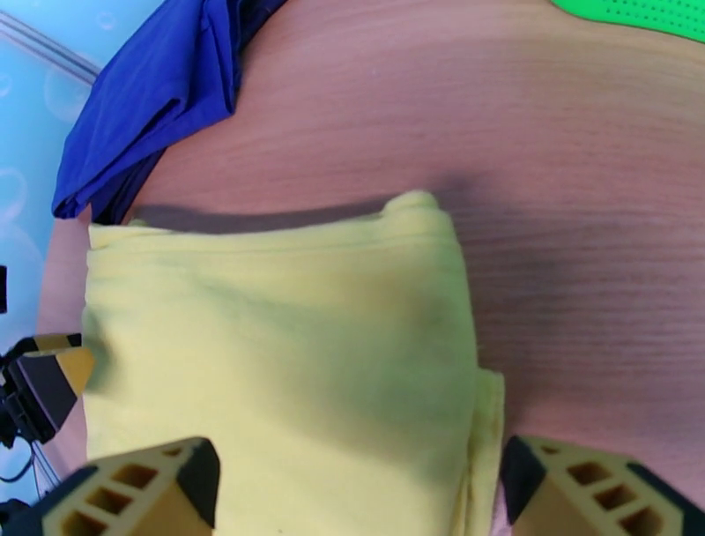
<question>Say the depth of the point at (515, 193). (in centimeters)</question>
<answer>It's about 16.4 cm away.</answer>
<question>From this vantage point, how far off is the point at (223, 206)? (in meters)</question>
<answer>About 0.245 m from the camera.</answer>
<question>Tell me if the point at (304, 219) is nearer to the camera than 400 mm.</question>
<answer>yes</answer>
